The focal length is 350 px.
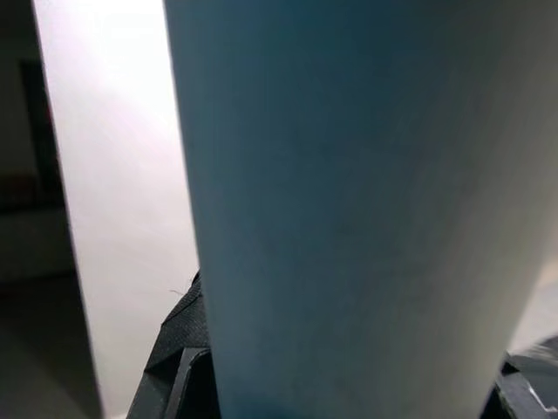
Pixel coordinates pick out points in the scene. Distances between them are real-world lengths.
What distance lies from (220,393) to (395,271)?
0.039 meters

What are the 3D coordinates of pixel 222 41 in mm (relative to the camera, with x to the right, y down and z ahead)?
(-7, -20, 43)

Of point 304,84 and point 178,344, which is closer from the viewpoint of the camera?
point 304,84

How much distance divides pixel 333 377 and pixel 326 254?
0.074 feet

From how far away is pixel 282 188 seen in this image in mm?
46

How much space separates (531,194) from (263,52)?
0.130 ft

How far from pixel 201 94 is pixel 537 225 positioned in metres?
0.050

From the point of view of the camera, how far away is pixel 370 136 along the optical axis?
0.043 meters

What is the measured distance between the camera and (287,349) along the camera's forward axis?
5.6 cm

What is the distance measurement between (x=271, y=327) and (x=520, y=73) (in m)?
0.047

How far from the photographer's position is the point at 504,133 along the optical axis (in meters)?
0.044

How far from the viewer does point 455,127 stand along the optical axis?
0.043 meters

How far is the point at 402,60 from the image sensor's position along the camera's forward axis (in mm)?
40

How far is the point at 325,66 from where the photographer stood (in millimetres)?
41

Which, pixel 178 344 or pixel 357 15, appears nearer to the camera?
pixel 357 15

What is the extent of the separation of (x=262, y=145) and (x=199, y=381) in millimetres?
45

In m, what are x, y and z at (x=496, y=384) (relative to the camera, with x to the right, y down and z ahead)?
(0.039, 0.033, 0.065)

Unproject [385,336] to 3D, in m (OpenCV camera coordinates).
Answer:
(0.016, 0.020, 0.053)

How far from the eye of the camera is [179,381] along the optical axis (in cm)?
6.1

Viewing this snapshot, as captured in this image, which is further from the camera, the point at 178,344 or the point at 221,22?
the point at 178,344

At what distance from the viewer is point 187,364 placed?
0.063m
